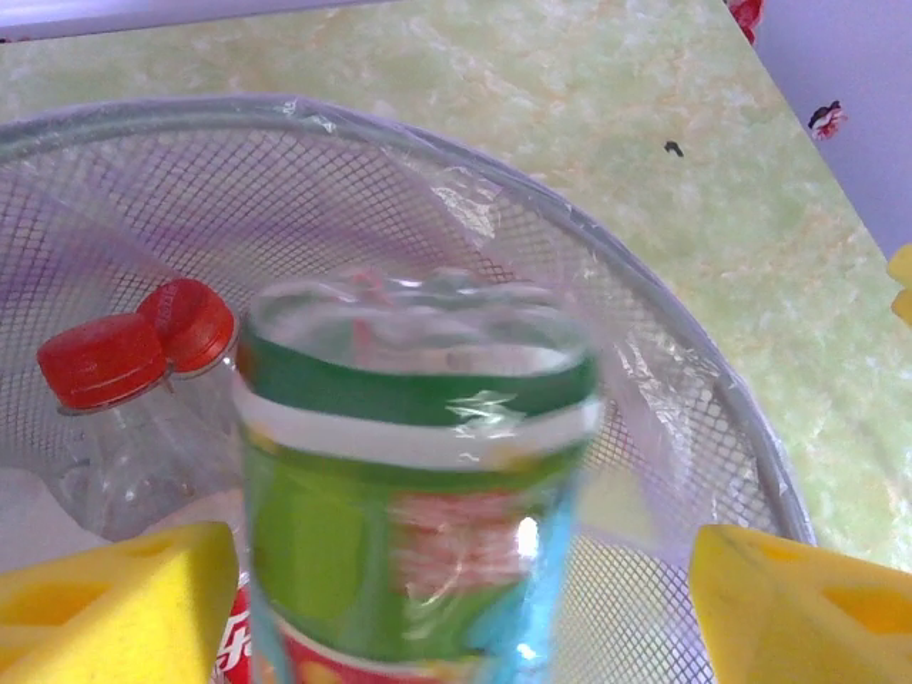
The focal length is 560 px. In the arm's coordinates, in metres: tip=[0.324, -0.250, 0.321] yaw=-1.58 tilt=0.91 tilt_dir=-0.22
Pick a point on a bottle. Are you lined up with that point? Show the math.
Bottle: pixel (194, 321)
Spot straight below the gripper: (343, 547)
Offset right in the picture ≈ -0.068 m
Offset up in the picture ≈ 0.063 m
Picture right, in the arm's axes = (cos(yaw), sin(yaw)) = (cos(-1.58), sin(-1.58)) = (-0.009, -1.000)
Picture up, in the arm's axes = (-sin(yaw), cos(yaw)) = (1.000, -0.009)
Move = offset right · picture right + offset up · picture up = -0.068 · (-0.009, -1.000) + 0.063 · (1.000, -0.009) = (0.064, 0.067) m
Target = tip + move = (0.324, -0.250) + (0.064, 0.067) = (0.388, -0.183) m
Distance to move = √(0.064² + 0.067²) = 0.093 m
Lined up (within 0.02 m)? 0.093 ≥ 0.02, so no
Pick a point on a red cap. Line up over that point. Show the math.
Red cap: pixel (100, 362)
Spot straight below the gripper: (343, 547)
Offset right in the picture ≈ -0.085 m
Offset up in the picture ≈ 0.041 m
Picture right, in the arm's axes = (cos(yaw), sin(yaw)) = (cos(-1.58), sin(-1.58)) = (-0.009, -1.000)
Picture up, in the arm's axes = (-sin(yaw), cos(yaw)) = (1.000, -0.009)
Move = offset right · picture right + offset up · picture up = -0.085 · (-0.009, -1.000) + 0.041 · (1.000, -0.009) = (0.042, 0.085) m
Target = tip + move = (0.324, -0.250) + (0.042, 0.085) = (0.366, -0.165) m
Distance to move = √(0.042² + 0.085²) = 0.095 m
Lined up before the move (within 0.02 m)? 0.095 ≥ 0.02, so no
